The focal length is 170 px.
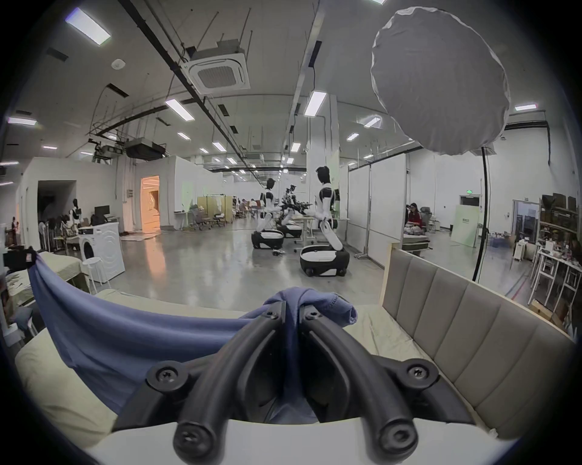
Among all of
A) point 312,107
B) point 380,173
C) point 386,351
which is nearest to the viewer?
point 386,351

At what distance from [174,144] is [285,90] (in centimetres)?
597.1

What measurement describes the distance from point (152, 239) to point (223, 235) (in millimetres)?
2522

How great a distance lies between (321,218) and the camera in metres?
2.229

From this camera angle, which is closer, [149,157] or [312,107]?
[312,107]

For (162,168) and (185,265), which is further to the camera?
(162,168)

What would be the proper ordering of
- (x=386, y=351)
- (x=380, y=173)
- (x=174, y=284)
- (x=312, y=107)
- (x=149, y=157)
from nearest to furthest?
1. (x=386, y=351)
2. (x=174, y=284)
3. (x=380, y=173)
4. (x=312, y=107)
5. (x=149, y=157)

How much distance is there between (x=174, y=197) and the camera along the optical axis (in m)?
5.939

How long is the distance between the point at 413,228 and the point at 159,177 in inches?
362.27

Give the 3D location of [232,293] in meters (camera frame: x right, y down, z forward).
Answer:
(-0.695, 0.729, 1.918)

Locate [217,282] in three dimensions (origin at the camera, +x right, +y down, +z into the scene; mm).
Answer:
(-1005, 686, 2167)

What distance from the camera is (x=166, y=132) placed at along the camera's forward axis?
6.160m

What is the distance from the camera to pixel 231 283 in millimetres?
2184

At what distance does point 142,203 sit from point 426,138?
28.988 feet

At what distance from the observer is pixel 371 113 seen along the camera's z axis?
585.1 cm

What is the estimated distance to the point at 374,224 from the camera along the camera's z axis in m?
2.857

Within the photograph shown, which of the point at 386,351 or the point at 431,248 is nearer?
the point at 386,351

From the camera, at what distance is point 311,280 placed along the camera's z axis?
7.515 feet

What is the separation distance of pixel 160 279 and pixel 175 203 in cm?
519.1

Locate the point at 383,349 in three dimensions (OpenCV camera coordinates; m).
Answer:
(0.380, 0.479, 0.533)

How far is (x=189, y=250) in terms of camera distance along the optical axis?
3.634 metres

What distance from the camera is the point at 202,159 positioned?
285.81 inches

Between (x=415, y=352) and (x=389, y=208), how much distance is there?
232.5cm
